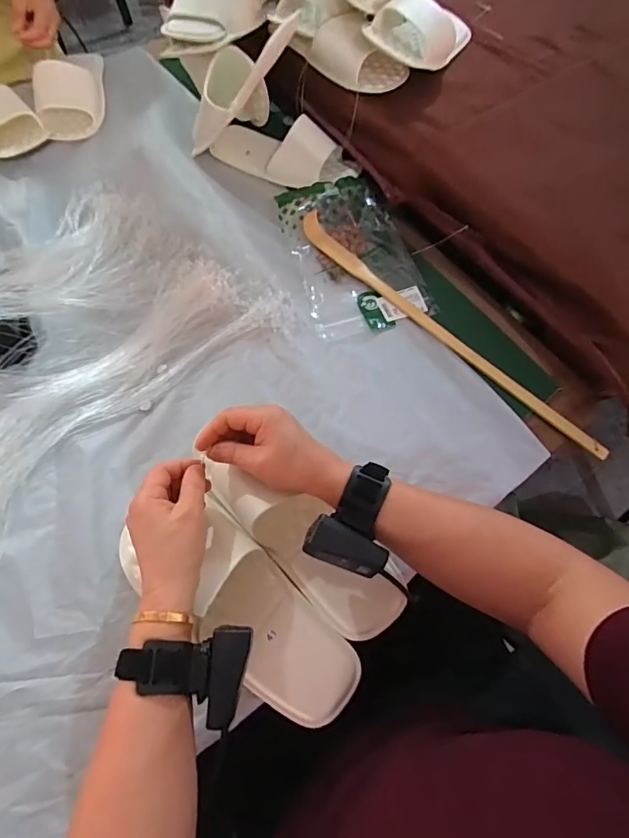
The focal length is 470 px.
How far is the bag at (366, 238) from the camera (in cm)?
62.2
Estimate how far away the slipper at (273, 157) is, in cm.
69.3
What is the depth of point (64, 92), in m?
0.713
